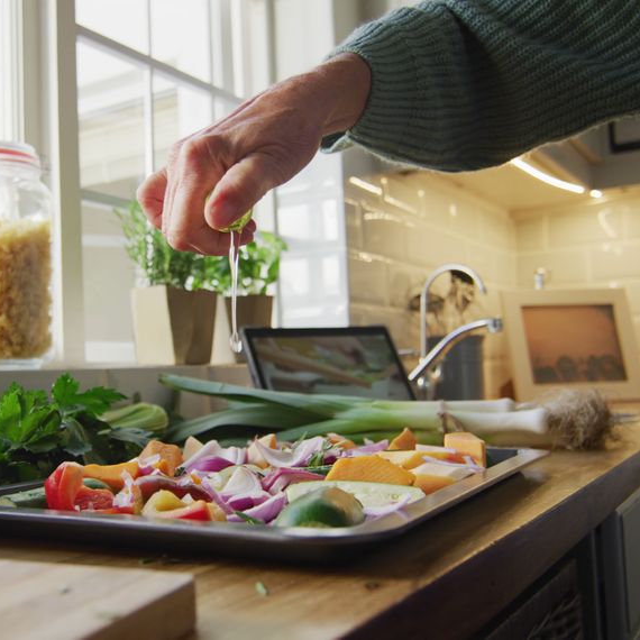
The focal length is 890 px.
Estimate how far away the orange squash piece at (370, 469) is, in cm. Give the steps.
Endpoints: (328, 472), (415, 478)
True size ≈ 7.2 cm
Size in pixels = √((415 - 328)² + (478 - 472)²) = 87 px
Distance from the camera = focal length × true size / size in pixels = 890 × 7.2 / 87 = 73.7 cm
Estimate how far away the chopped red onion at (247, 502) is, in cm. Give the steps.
Endpoints: (227, 506), (271, 496)
True size ≈ 3.5 cm
Size in pixels = √((271 - 227)² + (506 - 496)²) = 45 px
Distance from the camera = focal length × true size / size in pixels = 890 × 3.5 / 45 = 69.2 cm
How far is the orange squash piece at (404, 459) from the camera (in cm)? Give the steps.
Endpoints: (378, 455), (421, 454)
True size ≈ 4.0 cm
Size in pixels = √((421 - 378)² + (455 - 454)²) = 43 px
Distance from the camera = focal length × true size / size in pixels = 890 × 4.0 / 43 = 82.8 cm
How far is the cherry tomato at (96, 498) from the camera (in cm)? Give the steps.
Endpoints: (74, 498), (113, 502)
True size ≈ 3.2 cm
Size in pixels = √((113 - 74)² + (502 - 498)²) = 39 px
Distance from the camera = focal length × true size / size in pixels = 890 × 3.2 / 39 = 73.0 cm
